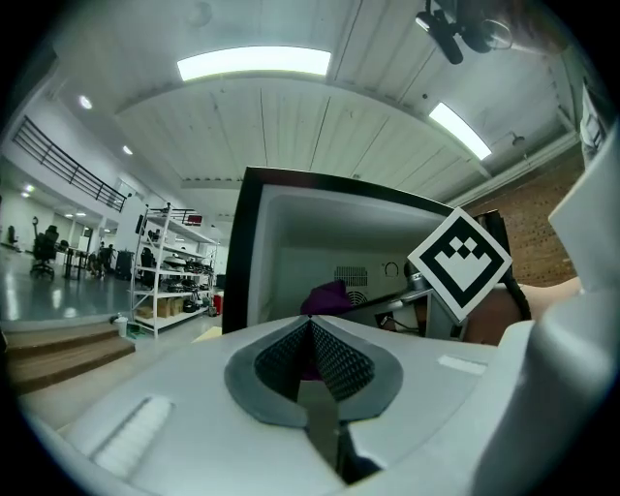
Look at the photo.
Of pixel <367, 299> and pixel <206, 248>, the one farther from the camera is pixel <206, 248>.
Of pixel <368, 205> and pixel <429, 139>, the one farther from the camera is pixel <429, 139>.
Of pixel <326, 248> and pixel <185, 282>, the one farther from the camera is pixel <185, 282>.
